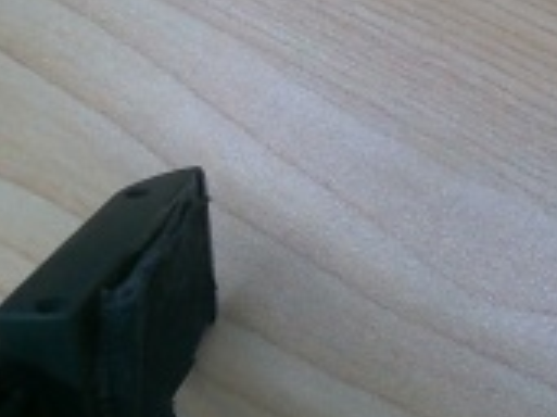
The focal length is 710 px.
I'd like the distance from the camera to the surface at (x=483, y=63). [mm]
Its depth is about 120 mm.
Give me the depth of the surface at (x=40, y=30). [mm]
Close to 137 mm.
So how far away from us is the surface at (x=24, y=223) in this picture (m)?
Looks like 0.120 m.
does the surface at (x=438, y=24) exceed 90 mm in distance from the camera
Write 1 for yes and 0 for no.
1
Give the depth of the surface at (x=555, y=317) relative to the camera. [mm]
Estimated at 99 mm.
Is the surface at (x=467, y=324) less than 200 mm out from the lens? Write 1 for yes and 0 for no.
1
